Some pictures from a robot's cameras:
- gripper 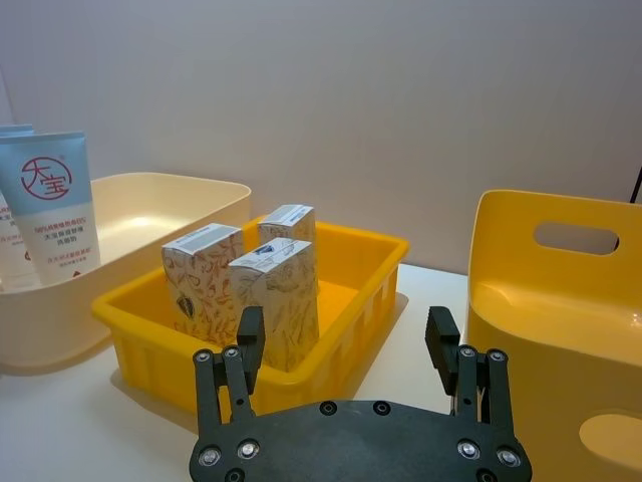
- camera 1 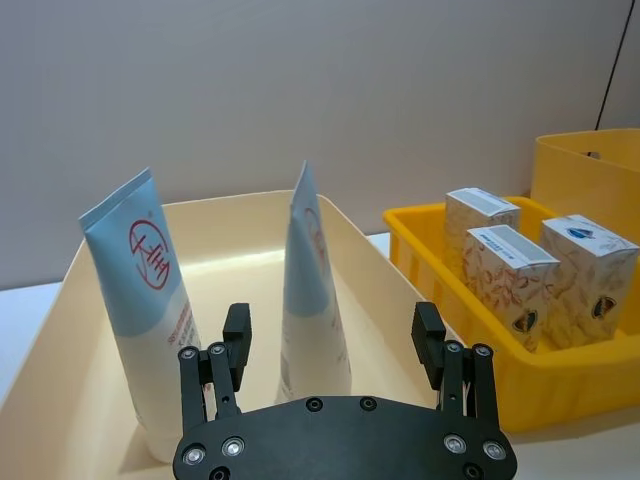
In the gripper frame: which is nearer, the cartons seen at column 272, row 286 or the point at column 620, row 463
The point at column 620, row 463, I think.

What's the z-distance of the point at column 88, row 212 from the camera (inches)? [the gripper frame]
The camera is 15.0 inches from the point at column 88, row 212.

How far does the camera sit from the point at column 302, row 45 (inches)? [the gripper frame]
18.6 inches.

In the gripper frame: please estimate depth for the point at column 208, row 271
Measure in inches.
12.2 inches or so.

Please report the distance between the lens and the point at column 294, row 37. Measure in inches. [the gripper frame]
It's roughly 18.7 inches from the lens.

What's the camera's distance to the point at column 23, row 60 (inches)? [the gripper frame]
Approximately 26.1 inches.

